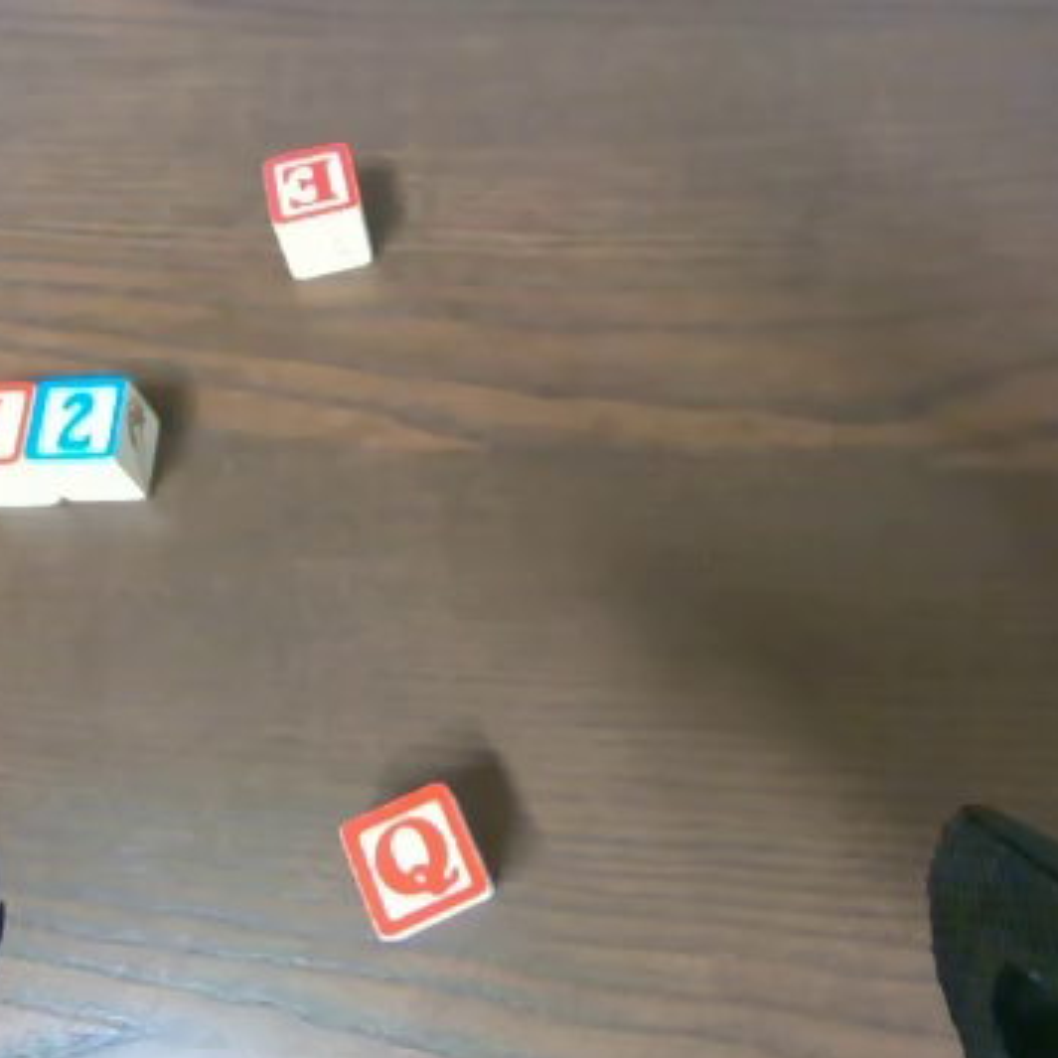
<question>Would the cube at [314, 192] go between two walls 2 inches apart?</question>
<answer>yep</answer>
